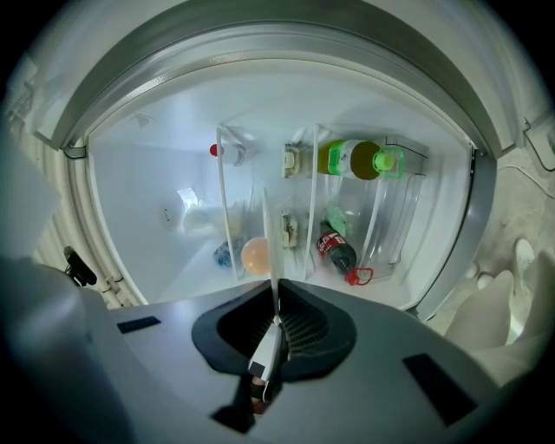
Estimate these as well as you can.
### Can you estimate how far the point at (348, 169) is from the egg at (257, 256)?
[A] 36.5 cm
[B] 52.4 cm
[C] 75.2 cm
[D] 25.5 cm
D

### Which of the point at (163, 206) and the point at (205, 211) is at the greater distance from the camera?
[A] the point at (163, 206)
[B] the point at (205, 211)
B

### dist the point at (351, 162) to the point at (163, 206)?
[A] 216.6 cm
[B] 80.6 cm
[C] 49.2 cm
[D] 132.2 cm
C

